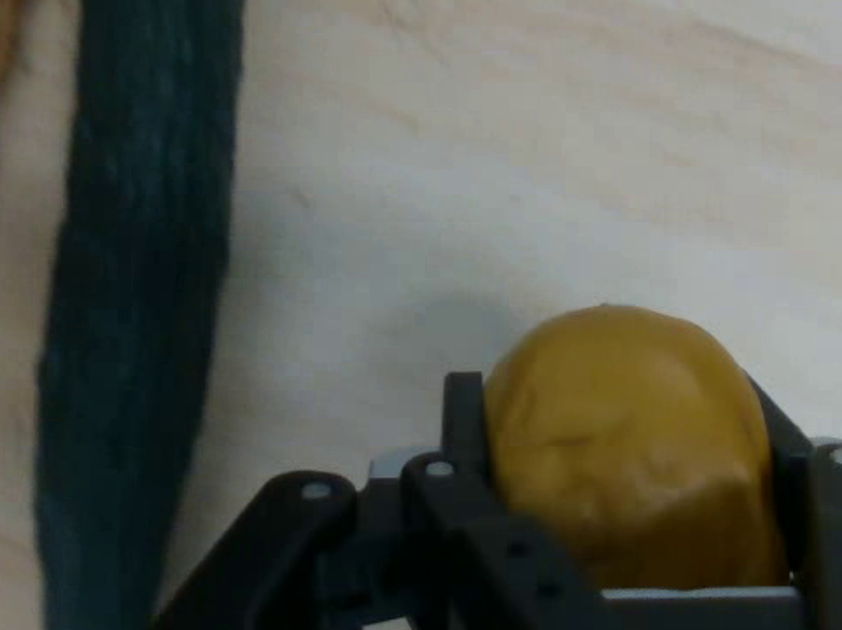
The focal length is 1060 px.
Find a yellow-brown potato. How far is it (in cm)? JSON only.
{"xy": [622, 448], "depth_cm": 14.8}
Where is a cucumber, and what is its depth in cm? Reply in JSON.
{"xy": [146, 287], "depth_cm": 21.4}
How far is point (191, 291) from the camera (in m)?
0.22
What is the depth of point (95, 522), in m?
0.21
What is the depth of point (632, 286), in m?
0.23
